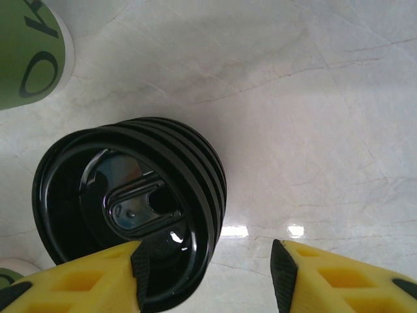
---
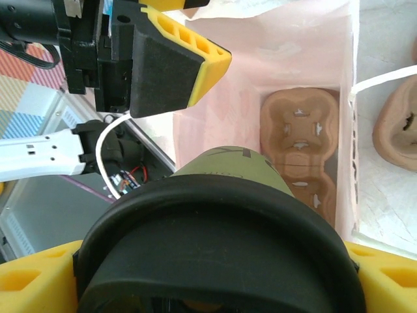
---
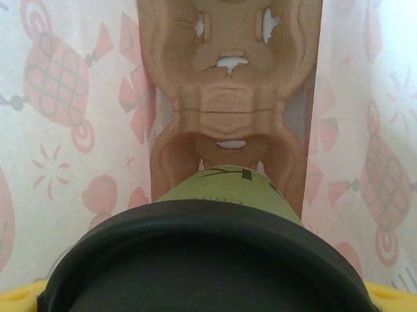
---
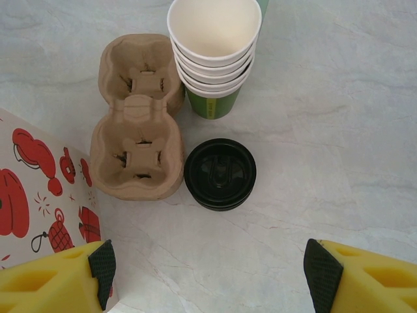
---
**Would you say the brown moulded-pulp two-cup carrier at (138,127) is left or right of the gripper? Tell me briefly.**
Left.

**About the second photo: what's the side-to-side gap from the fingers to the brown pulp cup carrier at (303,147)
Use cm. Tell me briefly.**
Maybe 13.8 centimeters right.

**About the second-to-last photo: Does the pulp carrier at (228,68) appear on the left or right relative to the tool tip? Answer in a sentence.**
It's right for the pulp carrier at (228,68).

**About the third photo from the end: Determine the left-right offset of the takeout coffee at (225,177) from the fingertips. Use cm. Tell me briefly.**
Estimate: 0.4 centimeters right.

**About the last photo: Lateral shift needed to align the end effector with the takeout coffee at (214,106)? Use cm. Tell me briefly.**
0.8 centimeters right.

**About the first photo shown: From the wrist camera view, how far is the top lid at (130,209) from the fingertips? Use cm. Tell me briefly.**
My estimate: 5.3 centimeters.

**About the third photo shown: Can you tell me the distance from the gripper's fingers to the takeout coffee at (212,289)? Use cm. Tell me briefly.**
Looks like 3.8 centimeters.

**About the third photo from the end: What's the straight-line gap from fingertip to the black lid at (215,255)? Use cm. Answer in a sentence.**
That's about 3.9 centimeters.

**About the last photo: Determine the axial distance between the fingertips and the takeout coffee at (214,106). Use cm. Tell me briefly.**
Roughly 26.0 centimeters.

